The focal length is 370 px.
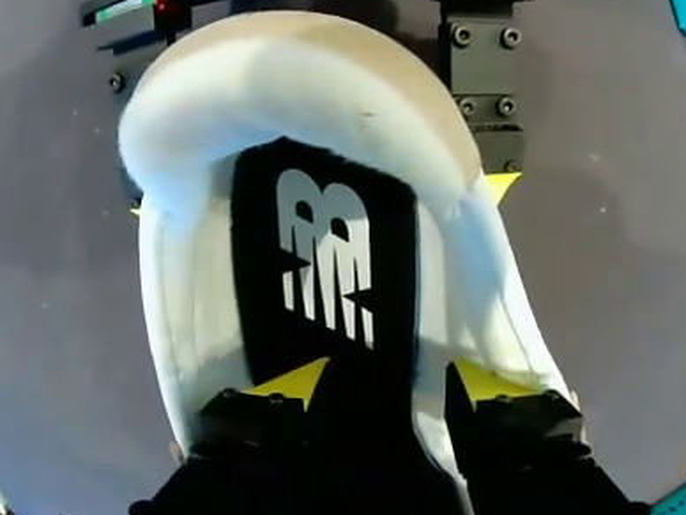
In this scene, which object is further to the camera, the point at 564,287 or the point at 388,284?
the point at 564,287

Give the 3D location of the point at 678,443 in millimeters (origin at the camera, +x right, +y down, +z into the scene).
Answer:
(271, 170, 188)

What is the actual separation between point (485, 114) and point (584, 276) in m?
0.12

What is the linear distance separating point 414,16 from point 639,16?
147mm

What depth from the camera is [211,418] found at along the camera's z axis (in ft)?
0.26

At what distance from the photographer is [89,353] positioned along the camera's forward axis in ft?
0.55

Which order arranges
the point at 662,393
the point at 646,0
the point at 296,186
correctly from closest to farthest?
the point at 296,186
the point at 646,0
the point at 662,393

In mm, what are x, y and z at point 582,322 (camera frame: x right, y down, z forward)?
(124, 37, 164)

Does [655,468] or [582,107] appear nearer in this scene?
[582,107]

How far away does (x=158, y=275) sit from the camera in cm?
7.0

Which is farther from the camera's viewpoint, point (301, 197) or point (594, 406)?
point (594, 406)

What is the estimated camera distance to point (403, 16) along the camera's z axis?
0.14m

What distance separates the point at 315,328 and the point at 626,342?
181 mm

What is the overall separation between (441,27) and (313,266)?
0.08 metres

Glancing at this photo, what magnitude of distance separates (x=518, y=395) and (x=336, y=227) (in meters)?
0.07

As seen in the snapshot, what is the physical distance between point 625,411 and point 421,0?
0.883ft

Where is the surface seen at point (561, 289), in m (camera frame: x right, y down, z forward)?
(0.107, 0.018, 0.161)

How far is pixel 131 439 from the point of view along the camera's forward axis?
0.18 meters

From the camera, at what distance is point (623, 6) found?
5.20 inches

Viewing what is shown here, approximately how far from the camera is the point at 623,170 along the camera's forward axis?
150mm

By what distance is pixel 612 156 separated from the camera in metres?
0.15

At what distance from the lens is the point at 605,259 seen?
0.520 ft

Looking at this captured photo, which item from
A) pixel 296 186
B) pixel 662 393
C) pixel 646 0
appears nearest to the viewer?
pixel 296 186
